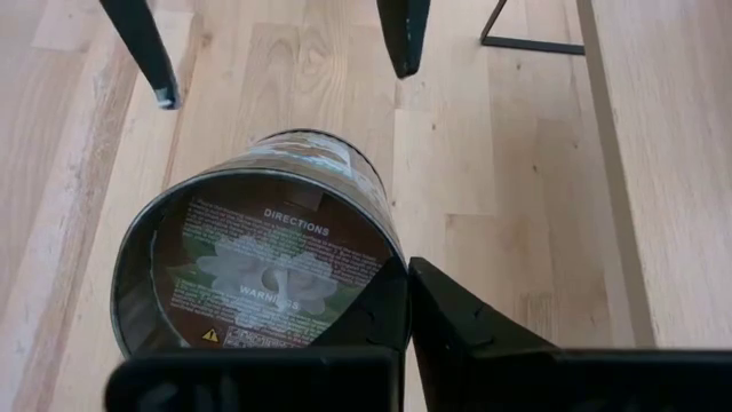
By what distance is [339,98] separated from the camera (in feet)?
1.13

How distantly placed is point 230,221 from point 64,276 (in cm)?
26.7

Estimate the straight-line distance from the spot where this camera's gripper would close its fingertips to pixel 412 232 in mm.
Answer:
207

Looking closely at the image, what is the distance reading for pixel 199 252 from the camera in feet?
0.34

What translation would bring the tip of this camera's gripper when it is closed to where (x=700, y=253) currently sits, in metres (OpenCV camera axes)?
(0.146, 0.003, 0.063)

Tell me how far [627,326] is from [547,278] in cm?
7.7

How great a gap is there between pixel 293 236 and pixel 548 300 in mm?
277

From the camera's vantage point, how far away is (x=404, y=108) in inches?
13.75

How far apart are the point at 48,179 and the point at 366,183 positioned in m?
0.33

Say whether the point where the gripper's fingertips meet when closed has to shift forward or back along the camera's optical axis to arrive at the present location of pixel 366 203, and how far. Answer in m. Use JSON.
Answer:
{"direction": "back", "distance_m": 0.021}

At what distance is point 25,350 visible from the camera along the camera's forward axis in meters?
0.26

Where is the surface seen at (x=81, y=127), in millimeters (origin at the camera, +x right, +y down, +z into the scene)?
(-247, -69, 314)

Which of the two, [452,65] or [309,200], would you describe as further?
[452,65]

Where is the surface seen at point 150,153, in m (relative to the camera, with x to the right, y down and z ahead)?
(-0.186, -0.046, 0.313)

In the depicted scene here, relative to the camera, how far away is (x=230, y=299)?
0.11 m

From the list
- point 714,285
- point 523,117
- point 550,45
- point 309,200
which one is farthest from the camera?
point 550,45

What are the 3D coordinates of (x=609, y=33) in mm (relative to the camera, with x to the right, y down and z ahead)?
(137, -99, 207)

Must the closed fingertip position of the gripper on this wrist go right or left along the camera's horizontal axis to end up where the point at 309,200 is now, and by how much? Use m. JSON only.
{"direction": "left", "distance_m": 0.027}

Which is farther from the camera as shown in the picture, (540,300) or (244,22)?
(244,22)

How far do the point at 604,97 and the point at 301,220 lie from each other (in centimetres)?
18.5

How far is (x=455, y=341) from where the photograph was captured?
0.201 feet

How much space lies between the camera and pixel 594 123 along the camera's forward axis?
0.36 metres

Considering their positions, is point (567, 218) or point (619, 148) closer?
point (619, 148)

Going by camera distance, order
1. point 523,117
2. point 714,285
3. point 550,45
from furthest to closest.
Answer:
point 550,45, point 523,117, point 714,285

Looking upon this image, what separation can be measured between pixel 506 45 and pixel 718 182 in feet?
0.83

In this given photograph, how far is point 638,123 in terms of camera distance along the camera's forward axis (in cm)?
19.1

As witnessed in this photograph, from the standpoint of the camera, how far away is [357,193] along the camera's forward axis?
0.09 metres
